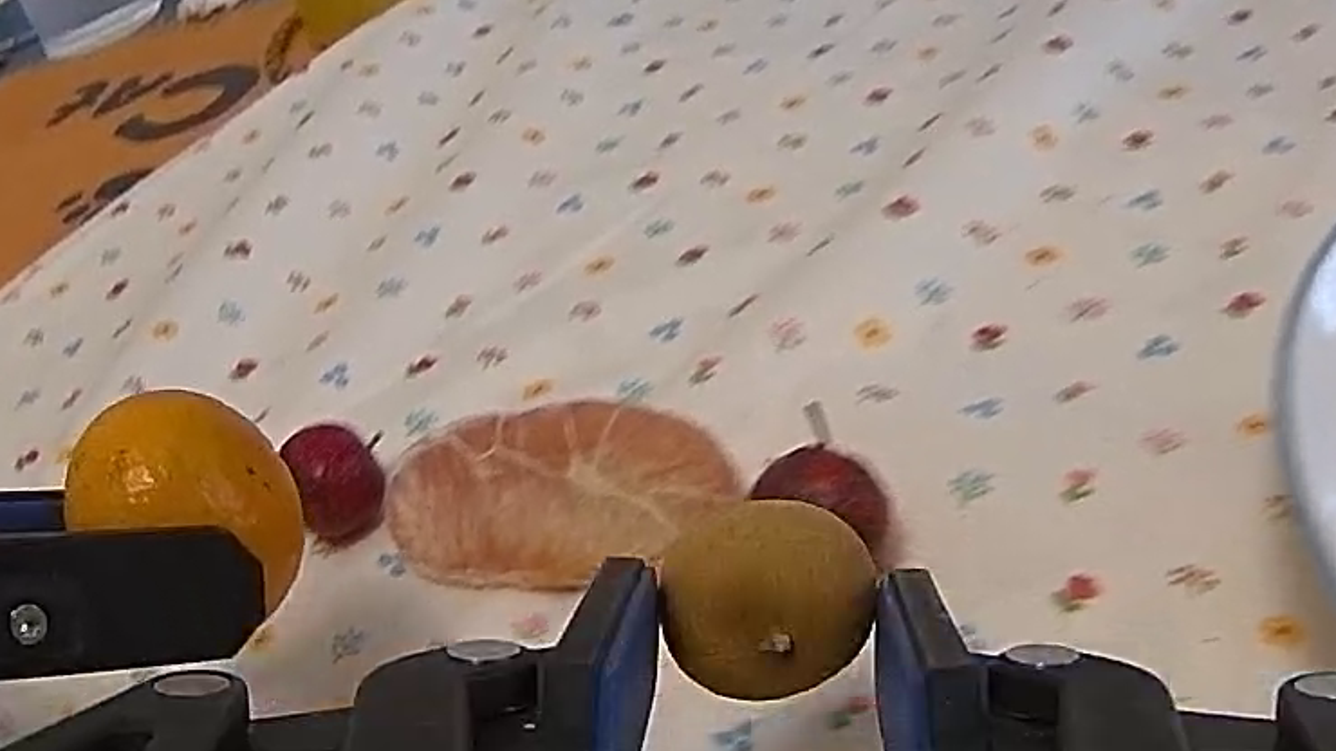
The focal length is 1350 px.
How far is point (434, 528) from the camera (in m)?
0.258
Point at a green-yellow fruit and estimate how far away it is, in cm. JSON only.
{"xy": [771, 582], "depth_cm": 13.1}
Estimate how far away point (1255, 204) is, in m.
0.311
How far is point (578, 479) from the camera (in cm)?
25.2
